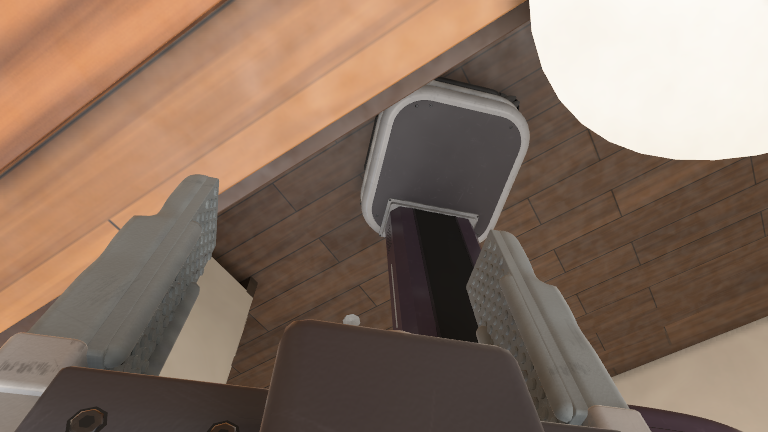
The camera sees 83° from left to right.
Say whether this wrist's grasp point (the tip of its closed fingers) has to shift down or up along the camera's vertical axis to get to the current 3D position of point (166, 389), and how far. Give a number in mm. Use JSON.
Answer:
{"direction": "down", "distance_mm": 18}

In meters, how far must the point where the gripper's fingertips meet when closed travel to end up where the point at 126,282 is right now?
0.078

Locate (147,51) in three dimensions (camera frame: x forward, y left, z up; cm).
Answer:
(33.7, 18.3, 12.8)

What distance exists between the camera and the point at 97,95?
35.4cm

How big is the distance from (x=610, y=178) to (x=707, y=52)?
1.223 metres

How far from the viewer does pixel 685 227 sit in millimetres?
1600

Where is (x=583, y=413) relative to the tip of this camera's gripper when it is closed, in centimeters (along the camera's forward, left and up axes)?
(-6.4, -5.4, -3.5)

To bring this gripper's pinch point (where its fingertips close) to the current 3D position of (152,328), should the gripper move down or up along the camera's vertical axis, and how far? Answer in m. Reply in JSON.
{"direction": "down", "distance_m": 0.019}

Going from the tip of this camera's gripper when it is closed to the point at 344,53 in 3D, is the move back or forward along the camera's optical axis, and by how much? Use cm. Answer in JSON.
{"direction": "forward", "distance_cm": 22.2}

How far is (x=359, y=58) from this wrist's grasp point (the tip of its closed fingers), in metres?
0.268

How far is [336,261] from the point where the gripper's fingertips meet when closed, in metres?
1.474

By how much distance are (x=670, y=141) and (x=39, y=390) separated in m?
0.478

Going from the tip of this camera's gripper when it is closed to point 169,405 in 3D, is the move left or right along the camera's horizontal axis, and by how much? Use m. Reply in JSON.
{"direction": "left", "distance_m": 0.020}

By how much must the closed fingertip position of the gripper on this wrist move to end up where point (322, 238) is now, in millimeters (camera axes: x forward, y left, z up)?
(1402, 209, -73)

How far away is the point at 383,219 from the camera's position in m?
1.234

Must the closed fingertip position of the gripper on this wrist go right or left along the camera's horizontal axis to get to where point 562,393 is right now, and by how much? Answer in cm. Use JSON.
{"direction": "right", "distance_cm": 5.1}

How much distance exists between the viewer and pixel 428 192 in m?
1.204

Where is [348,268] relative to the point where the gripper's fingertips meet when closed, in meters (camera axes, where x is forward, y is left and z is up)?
(1.475, 0.122, -0.189)

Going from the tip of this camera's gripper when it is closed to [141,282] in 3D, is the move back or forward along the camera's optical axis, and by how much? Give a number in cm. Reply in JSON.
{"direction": "back", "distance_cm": 6.2}

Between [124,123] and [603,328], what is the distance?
6.383ft
